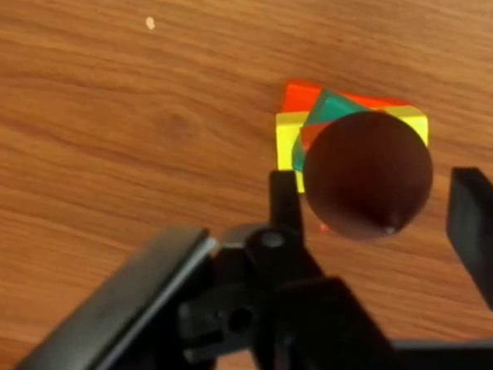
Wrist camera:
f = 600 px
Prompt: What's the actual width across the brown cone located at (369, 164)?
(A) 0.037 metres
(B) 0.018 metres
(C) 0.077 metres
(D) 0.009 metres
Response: (A) 0.037 metres

